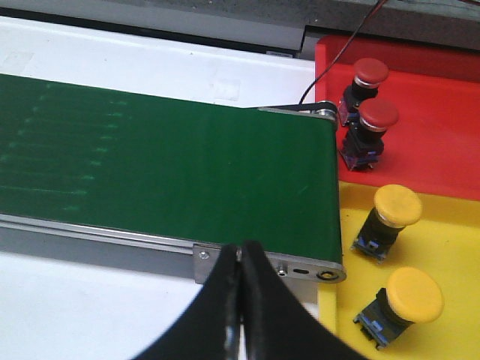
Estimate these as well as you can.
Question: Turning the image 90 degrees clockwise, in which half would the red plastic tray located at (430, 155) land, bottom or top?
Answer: Bottom.

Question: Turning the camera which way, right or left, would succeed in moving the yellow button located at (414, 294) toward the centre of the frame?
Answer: Right.

